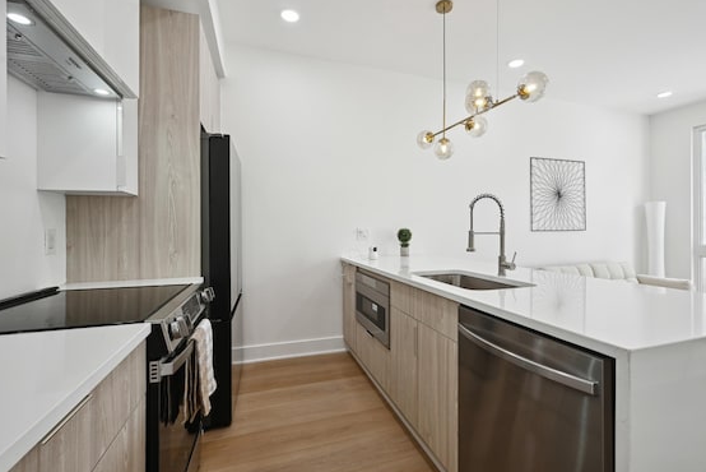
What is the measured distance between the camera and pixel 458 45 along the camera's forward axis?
9.88ft

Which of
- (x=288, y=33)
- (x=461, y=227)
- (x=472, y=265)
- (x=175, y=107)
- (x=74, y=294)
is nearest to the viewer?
(x=74, y=294)

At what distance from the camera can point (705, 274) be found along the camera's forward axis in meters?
4.10

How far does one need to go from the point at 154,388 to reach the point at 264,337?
81.7 inches

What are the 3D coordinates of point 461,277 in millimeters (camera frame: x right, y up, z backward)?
(702, -266, -2148)

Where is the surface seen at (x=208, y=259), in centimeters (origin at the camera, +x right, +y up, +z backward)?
(-81, -13, -198)

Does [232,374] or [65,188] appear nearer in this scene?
[65,188]

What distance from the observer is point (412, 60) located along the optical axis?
130 inches

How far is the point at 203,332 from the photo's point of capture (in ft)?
4.67

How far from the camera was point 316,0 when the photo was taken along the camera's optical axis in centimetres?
250

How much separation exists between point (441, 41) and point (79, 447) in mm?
3351

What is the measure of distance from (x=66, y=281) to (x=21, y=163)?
24.8 inches

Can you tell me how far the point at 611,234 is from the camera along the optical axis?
4344 millimetres

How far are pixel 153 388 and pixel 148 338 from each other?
0.16 metres

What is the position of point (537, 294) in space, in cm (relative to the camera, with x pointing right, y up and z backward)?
(74, -23, -134)

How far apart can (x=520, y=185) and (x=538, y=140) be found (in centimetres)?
62

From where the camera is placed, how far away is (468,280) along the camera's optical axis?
2.10m

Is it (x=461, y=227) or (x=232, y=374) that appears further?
(x=461, y=227)

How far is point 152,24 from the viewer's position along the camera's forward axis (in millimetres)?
1957

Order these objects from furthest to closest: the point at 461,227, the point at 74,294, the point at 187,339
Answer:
the point at 461,227 > the point at 74,294 > the point at 187,339

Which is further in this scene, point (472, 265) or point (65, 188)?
point (472, 265)

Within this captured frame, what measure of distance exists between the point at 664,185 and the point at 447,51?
12.2ft

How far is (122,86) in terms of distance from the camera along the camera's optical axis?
1546 millimetres
